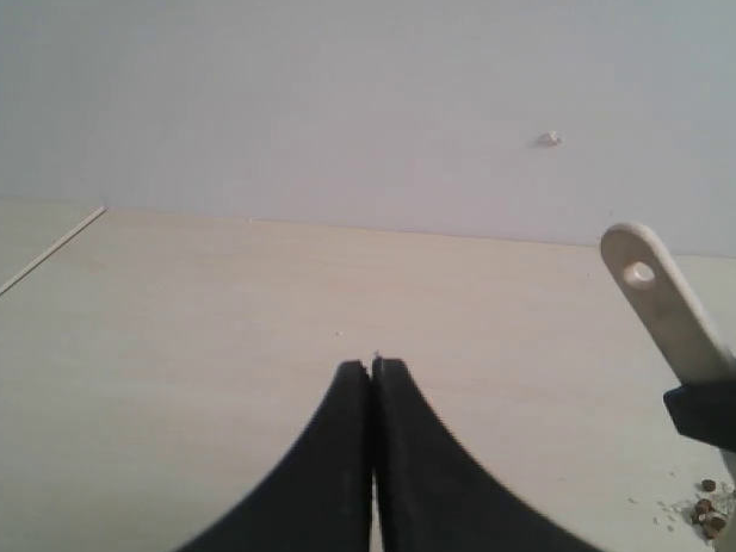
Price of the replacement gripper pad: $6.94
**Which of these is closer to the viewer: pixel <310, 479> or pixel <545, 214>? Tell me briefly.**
The nearer one is pixel <310, 479>.

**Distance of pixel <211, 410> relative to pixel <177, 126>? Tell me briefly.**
Approximately 360 mm.

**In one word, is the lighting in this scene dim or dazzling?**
Dim

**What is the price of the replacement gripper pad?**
It costs $6.94.

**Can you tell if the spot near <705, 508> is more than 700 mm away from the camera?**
no

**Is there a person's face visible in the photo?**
No, there is no face visible in the photo.

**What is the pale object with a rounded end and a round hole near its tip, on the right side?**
It looks like the handle of some utensil or tool, with a hole for hanging.

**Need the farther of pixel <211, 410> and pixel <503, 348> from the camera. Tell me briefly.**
Pixel <503, 348> is deeper.

